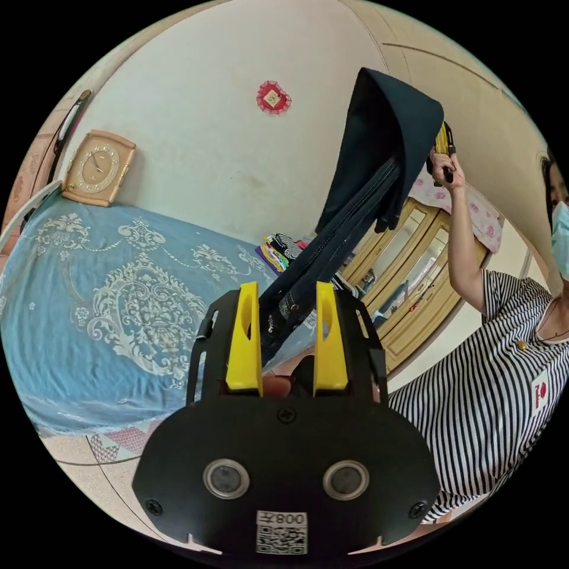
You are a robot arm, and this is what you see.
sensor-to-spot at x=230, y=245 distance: 109.8 centimeters
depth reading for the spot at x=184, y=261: 61.7 centimeters
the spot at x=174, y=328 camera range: 36.9 centimeters
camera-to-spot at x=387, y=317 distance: 146.6 centimeters
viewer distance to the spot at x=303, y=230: 176.0 centimeters
